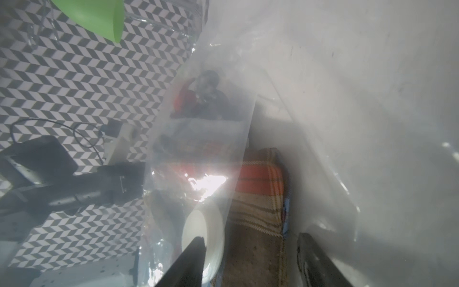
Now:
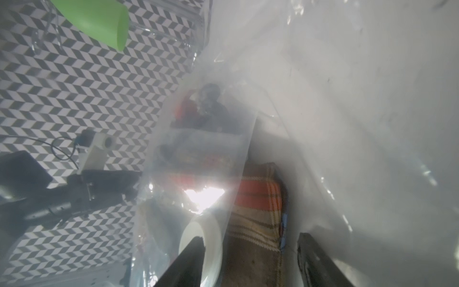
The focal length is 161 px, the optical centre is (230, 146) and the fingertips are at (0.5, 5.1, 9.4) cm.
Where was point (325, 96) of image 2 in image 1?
[329, 73]
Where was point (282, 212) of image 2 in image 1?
[284, 197]
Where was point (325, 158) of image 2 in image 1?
[331, 138]
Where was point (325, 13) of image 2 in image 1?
out of view
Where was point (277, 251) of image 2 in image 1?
[279, 236]
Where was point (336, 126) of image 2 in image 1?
[343, 103]
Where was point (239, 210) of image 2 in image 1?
[240, 196]
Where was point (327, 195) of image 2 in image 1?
[333, 177]
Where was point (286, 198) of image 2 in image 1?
[288, 182]
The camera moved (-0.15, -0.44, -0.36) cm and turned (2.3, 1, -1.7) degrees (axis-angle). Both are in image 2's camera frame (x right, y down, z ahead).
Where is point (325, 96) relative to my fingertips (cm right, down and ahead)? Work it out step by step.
Match in image 1: (329, 73)
Lens distortion: small, but non-square pixels can throw off triangulation
Depth: about 8.5 cm
Right of the camera: about 5.0 cm
Down from the camera: about -2.4 cm
Offset = (right, down, depth) - fingertips = (5.0, -2.4, 8.5) - (0.5, 5.1, 9.4) = (4.5, -7.5, -0.9) cm
Is that point where the fingertips would close? no
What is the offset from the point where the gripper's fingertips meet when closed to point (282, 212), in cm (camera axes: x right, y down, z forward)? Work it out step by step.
Match in image 1: (284, 197)
Lens distortion: small
Corrected for the turn = (284, 197) rotated by (-2.3, -1, 1.7) degrees = (280, 205)
Shift in y = 205 - 212 = -7 px, too small to triangulate
Depth: about 9.8 cm
Right of the camera: about 3.1 cm
Down from the camera: about 3.8 cm
Offset = (right, down, depth) - fingertips = (3.1, 3.8, 9.8) - (0.5, 5.1, 9.4) = (2.6, -1.3, 0.4) cm
Is that point where the fingertips would close? maybe
